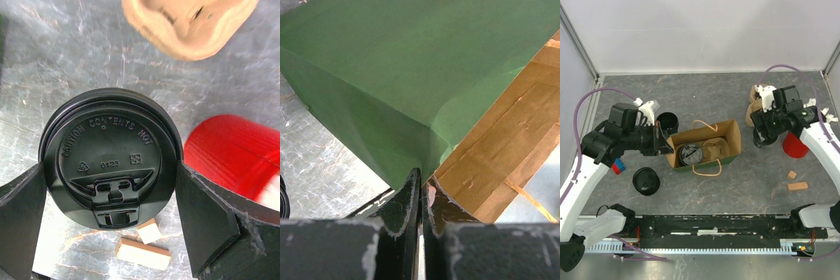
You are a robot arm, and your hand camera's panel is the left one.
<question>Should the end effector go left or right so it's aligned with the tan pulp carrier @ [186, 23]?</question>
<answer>The tan pulp carrier @ [186, 23]? right.</answer>
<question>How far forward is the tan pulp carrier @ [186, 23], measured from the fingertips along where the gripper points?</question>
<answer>17.2 centimeters along the approach axis.</answer>
